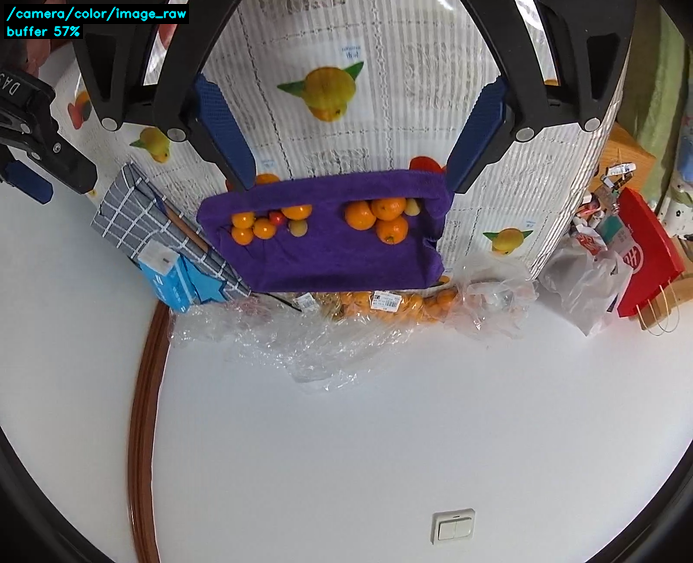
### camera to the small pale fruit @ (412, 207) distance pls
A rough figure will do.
roughly 12 inches

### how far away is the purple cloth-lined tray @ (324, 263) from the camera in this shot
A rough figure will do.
roughly 18 inches

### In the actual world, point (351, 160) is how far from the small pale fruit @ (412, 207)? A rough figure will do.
roughly 4 inches

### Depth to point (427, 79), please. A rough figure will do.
roughly 8 inches

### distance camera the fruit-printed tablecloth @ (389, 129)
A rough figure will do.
roughly 10 inches

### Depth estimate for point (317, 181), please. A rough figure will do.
roughly 12 inches

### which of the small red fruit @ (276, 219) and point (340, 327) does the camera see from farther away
point (340, 327)

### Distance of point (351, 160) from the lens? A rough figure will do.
roughly 12 inches

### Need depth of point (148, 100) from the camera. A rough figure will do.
roughly 2 inches

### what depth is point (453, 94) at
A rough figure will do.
roughly 8 inches

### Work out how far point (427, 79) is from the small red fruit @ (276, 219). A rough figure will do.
roughly 10 inches

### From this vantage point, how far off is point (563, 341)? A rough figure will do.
roughly 20 inches

